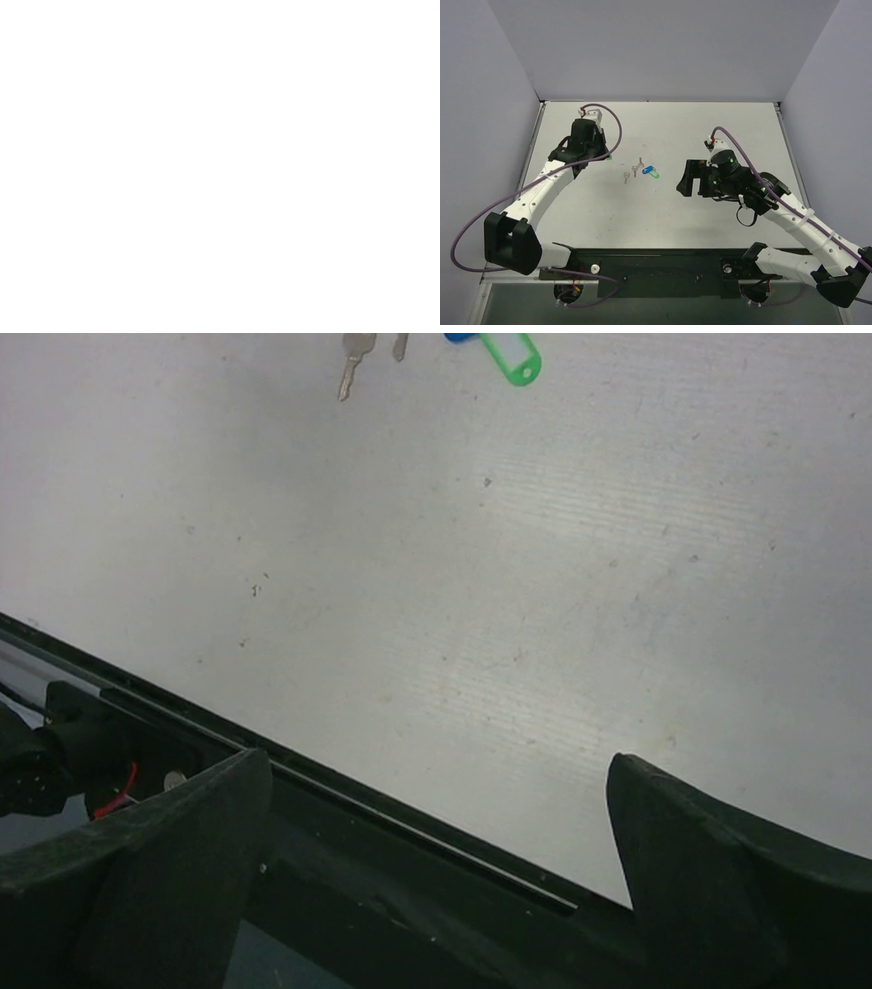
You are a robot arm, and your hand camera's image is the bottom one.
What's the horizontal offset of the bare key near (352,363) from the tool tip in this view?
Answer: left 6.3 cm
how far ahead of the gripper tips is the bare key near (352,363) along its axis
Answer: about 33.8 cm
